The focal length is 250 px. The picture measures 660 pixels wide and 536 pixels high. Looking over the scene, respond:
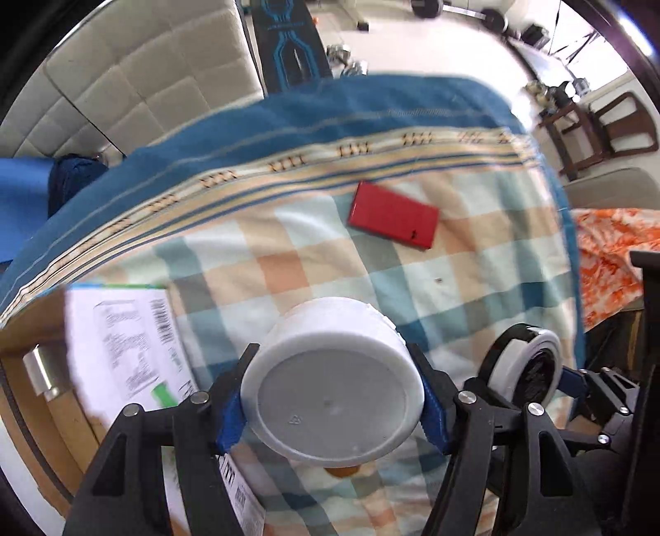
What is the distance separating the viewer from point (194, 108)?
0.441 meters

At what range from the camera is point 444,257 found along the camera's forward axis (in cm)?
18.7

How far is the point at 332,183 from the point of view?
0.576 ft

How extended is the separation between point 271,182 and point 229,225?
44 mm

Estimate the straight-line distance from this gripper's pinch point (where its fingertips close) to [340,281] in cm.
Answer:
6.0

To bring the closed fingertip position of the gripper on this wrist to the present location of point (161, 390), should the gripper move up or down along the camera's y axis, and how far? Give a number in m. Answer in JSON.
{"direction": "down", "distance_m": 0.029}

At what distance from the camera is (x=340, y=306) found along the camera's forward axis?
100 mm

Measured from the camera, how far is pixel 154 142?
1.519 ft

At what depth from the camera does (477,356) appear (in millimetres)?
191

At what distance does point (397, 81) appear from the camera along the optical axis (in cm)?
16.8

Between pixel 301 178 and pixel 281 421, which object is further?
pixel 301 178

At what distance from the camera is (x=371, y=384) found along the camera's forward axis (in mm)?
81

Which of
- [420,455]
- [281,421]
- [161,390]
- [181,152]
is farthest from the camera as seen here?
[420,455]

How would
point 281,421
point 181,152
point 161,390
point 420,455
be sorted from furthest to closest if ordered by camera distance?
point 420,455 > point 181,152 > point 161,390 > point 281,421

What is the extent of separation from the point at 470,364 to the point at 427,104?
0.230 meters

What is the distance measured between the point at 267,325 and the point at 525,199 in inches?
10.02

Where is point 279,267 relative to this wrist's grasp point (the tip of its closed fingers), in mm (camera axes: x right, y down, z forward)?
(-37, -44, 46)

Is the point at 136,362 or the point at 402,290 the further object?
the point at 402,290

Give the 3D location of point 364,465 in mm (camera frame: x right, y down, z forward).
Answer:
(30, 168, 184)

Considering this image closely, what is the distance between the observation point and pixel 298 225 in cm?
17.6

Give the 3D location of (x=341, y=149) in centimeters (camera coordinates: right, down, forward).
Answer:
(0.8, -9.7, 17.1)

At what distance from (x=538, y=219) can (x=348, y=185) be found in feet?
0.622

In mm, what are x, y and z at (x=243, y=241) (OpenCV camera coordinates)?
(-63, -28, 173)

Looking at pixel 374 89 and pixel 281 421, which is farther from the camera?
pixel 374 89

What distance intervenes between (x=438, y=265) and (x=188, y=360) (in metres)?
0.210

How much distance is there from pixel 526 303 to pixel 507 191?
0.110 metres

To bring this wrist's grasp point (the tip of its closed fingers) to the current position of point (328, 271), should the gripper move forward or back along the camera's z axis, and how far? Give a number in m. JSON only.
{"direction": "forward", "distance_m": 0.049}
